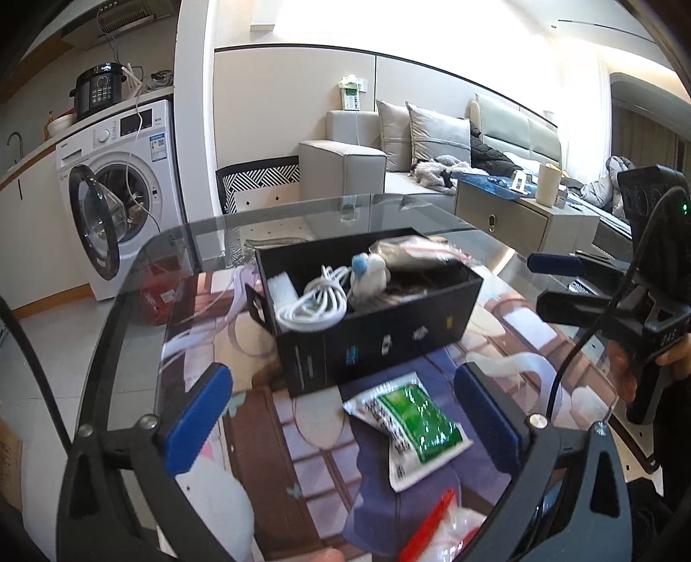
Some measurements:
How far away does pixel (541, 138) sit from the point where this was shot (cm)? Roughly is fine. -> 194
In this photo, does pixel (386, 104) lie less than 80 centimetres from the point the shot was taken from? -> no
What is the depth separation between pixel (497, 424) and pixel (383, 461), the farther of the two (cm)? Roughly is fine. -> 9
